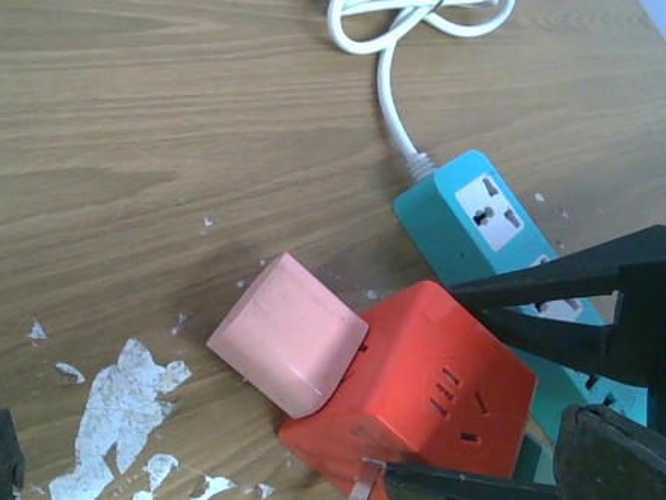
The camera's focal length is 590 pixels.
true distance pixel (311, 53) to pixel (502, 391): 20.2 cm
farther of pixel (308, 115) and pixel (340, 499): pixel (308, 115)
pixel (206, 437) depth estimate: 20.7 cm
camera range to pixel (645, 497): 7.6 cm
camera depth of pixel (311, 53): 31.9 cm
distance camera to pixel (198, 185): 24.6 cm
